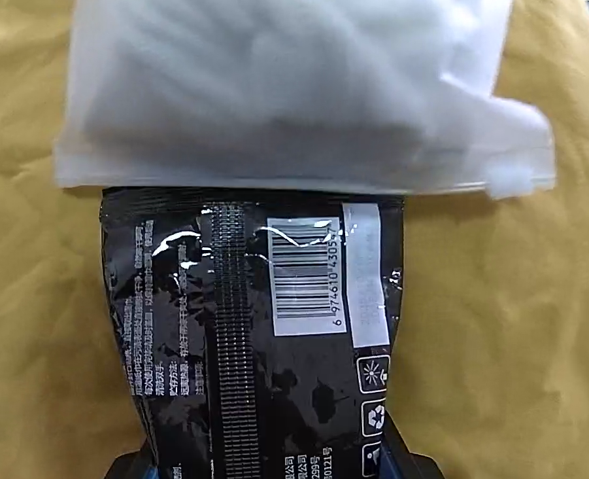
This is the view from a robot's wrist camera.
How far do you reckon point <131, 226> is from the black packet located at <255, 370>? (in metres) Digits only.
0.044
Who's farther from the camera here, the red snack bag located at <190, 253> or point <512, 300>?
not in view
